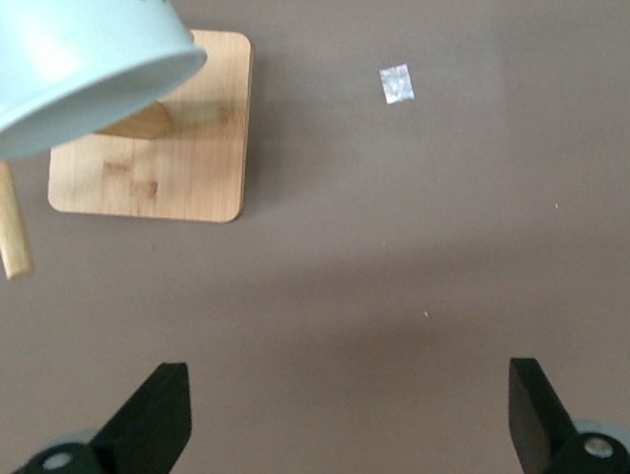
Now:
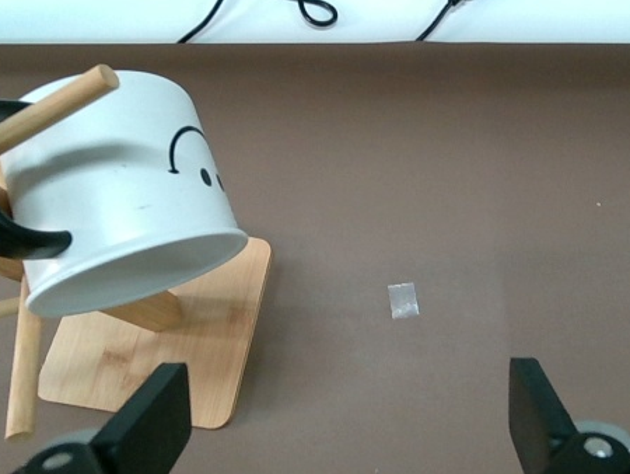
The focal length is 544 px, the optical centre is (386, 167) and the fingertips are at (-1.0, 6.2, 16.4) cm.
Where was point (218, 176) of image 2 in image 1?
out of view
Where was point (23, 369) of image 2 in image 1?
[3, 214]
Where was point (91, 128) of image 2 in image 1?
out of view
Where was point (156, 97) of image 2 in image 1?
out of view
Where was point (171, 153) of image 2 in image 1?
out of view
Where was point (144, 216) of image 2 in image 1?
[71, 47]
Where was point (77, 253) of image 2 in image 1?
[7, 97]
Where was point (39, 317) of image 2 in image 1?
[3, 159]
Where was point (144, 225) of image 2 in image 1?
[75, 57]
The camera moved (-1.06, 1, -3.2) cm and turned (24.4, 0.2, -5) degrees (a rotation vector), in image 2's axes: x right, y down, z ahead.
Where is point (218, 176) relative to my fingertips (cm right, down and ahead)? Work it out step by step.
Same point in image 1: out of view, so can't triangulate
Depth ≈ 26.8 cm
Right of the camera = (x - centre x) * depth / focal length = (218 - 386) * 26.8 / 544 = -8.3 cm
Down from the camera = (y - centre y) * depth / focal length = (176 - 167) * 26.8 / 544 = 0.4 cm
Offset = (right, down, depth) - fingertips = (-8.3, 0.4, 26.8) - (-1.0, 6.2, 16.4) = (-7.3, -5.8, 10.4) cm
Would closing now pinch that exact spot? no
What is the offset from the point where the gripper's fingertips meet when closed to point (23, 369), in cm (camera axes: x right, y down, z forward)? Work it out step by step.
Same point in image 1: (3, 214)
Lens distortion: small
Without the rotation = (3, 214) rotated by (-24.4, -0.2, 5) degrees = (-63, 432)
Parallax in x = -63 - 23 = -86 px
Pixels from centre = -63 - 386 = -449 px
Depth = (focal length * move right - pixels from centre * move ahead) / parallax = (544 * (-1.06) - (-449) * (-3.2)) / (-86) = (-576.64 - 1436.8) / (-86) = -2013.44 / (-86) = 23.4 cm
Right of the camera ≈ -15.8 cm
Down from the camera ≈ 8.8 cm
Offset = (right, down, depth) - fingertips = (-15.8, 8.8, 23.4) - (-1.0, 6.2, 16.4) = (-14.8, 2.6, 7.0) cm
Would closing now pinch that exact spot? no
